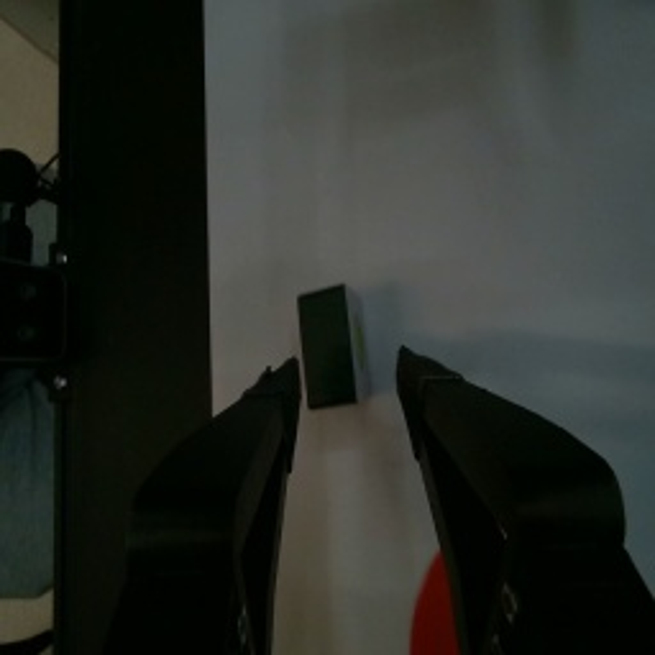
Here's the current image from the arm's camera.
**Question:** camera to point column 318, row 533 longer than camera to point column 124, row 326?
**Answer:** No

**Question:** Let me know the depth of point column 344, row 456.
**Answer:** Approx. 193 millimeters

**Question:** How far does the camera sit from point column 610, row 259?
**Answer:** Approx. 170 millimeters

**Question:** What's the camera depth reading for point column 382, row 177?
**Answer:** Approx. 197 millimeters

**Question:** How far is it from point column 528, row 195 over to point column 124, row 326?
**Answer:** Approx. 222 millimeters

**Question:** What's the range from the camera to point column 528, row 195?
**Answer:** Approx. 180 millimeters

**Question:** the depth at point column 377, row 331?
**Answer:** Approx. 193 millimeters

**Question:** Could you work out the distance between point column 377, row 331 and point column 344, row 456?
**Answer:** Approx. 48 millimeters

